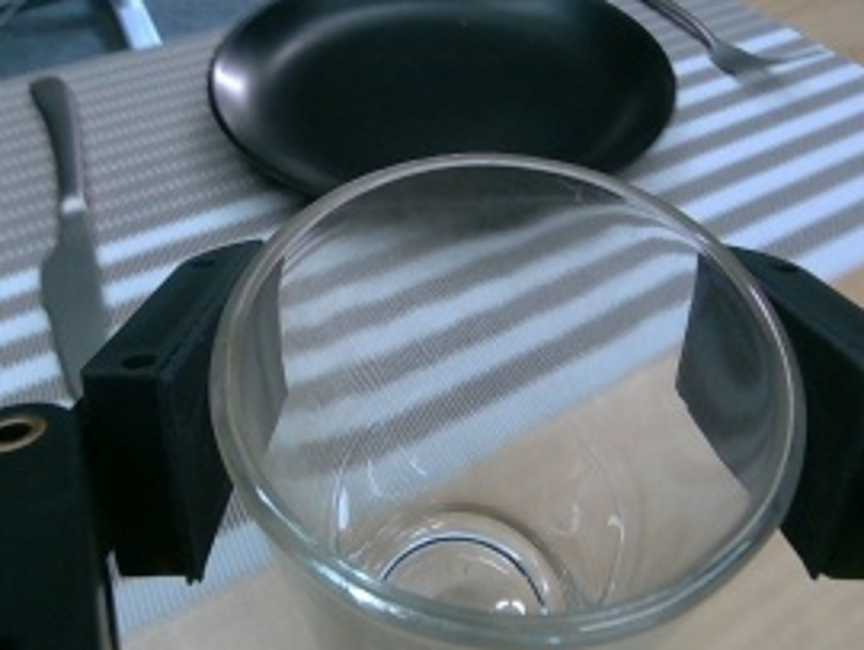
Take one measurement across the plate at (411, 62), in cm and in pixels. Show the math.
Real size ≈ 20.8 cm
Opposite edges: (209, 91), (662, 56)
Apparent size = √((662 - 209)² + (91 - 56)²) = 454 px
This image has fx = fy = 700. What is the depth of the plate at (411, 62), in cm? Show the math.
Depth = focal length · real size / apparent size = 700 · 20.8 / 454 = 32.1 cm
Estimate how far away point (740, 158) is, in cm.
31.5
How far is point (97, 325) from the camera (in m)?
0.242
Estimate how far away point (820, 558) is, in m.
0.076
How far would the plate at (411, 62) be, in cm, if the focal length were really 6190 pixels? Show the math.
Depth = focal length · real size / apparent size = 6190 · 20.8 / 454 = 283.6 cm
